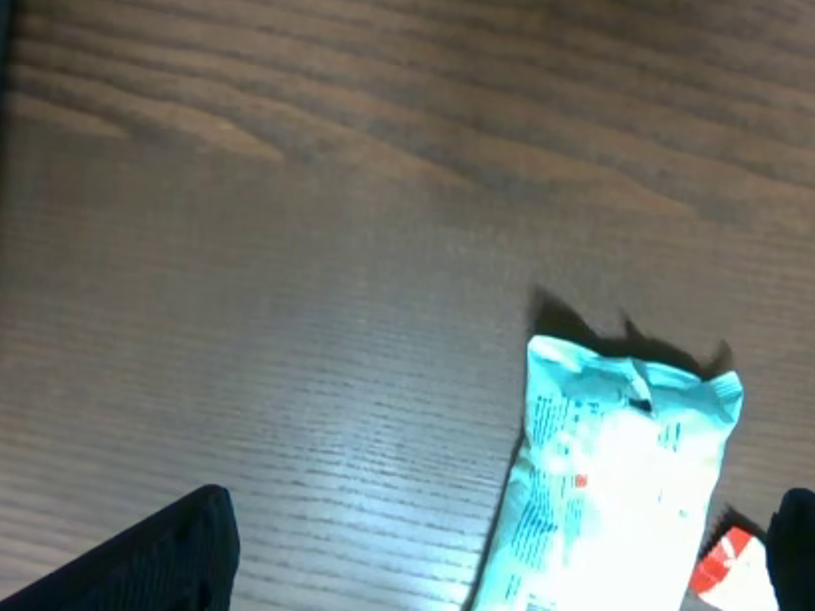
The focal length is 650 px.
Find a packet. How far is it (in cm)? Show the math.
Position in the image: (627, 421)
Opposite edges: (507, 491), (700, 535)
Span in pixels = √((700 − 507)² + (535 − 491)²) = 198 px
True span ≈ 7.4 cm
Depth = focal length × true span / span in pixels = 650 × 7.4 / 198 = 24.3 cm
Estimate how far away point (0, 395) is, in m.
0.254
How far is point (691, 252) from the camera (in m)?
0.253
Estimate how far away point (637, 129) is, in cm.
24.9
